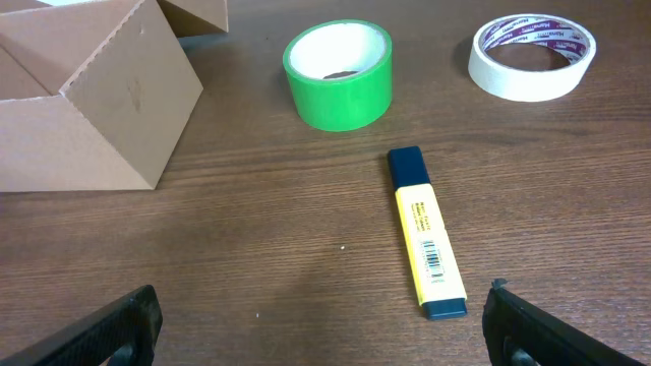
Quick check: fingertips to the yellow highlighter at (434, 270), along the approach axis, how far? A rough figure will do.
About 8 cm.
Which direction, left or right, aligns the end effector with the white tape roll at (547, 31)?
Right.
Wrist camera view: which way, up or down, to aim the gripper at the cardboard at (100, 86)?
Up.
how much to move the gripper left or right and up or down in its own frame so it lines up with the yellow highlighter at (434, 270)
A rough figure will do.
6 cm right and 5 cm down.
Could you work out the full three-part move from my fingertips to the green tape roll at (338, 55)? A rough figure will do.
1 cm right, 5 cm up and 26 cm forward.
